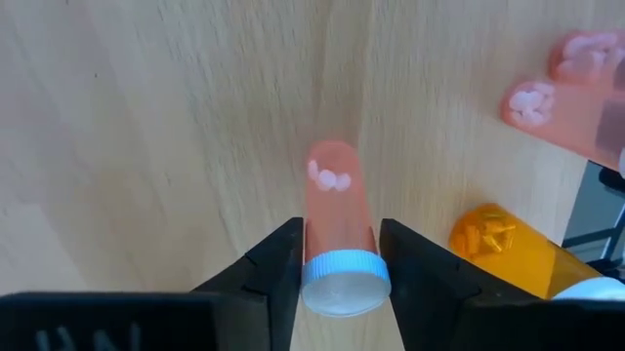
The arm must reach the pink translucent medicine bottle located at x=335, y=211, starting from the orange bottle located at x=508, y=248; which direction across the image is that, left or right?
Left
Looking from the camera, where would a wedge on the pink translucent medicine bottle located at x=335, y=211 stop it from drifting sideways into the orange bottle located at x=508, y=248, right or left?
Right
